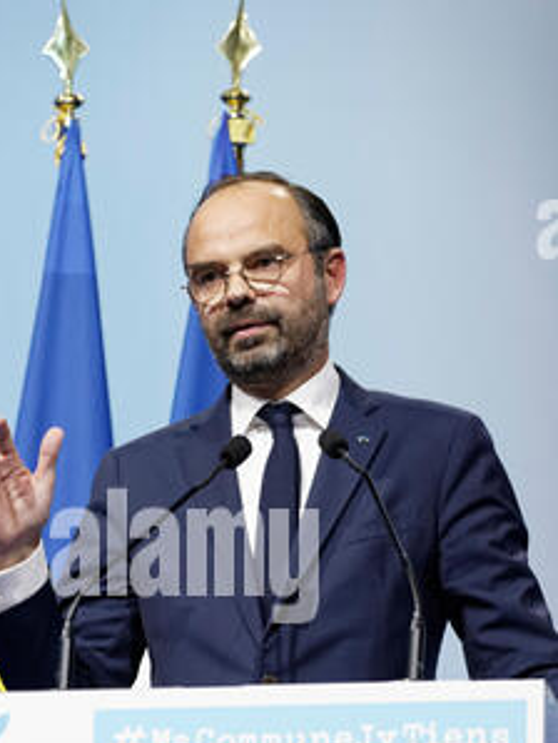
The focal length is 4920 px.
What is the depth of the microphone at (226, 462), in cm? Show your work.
Opposite edges: (247, 436), (58, 677)
Physical span across the line of sight ≈ 27.9 cm
Span in pixels = √((247 - 58)² + (677 - 436)²) = 306 px
Distance = focal length · physical span / span in pixels = 4920 · 27.9 / 306 = 448.6 cm
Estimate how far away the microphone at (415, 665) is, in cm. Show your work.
Opposite edges: (330, 428), (421, 677)
Physical span across the line of sight ≈ 23.4 cm
Span in pixels = √((421 - 330)² + (677 - 428)²) = 265 px
Distance = focal length · physical span / span in pixels = 4920 · 23.4 / 265 = 434.4 cm
